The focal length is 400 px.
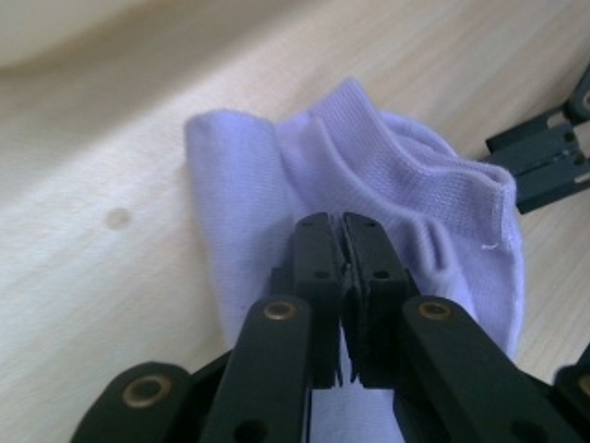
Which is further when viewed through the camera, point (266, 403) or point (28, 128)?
point (28, 128)

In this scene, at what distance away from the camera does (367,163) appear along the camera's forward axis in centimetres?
10.2

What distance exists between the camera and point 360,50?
0.15 meters

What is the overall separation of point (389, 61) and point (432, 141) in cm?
5.0

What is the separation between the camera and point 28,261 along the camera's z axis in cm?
10.5

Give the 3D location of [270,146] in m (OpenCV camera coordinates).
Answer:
(-0.006, -0.018, 0.098)

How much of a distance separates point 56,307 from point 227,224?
0.05 m

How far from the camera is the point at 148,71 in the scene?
121 mm

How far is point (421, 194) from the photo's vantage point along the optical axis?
98 mm

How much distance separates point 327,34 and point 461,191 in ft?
0.27

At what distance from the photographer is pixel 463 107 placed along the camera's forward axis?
0.521 feet

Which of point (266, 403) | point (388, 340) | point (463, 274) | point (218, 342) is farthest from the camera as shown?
point (218, 342)

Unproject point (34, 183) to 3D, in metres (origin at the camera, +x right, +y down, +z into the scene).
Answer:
(-0.070, -0.010, 0.107)

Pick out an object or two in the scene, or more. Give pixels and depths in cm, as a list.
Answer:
- sock (358, 194): 10.1 cm

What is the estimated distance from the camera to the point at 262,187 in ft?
0.31

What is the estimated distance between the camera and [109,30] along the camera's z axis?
0.388 feet

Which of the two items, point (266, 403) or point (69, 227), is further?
point (69, 227)
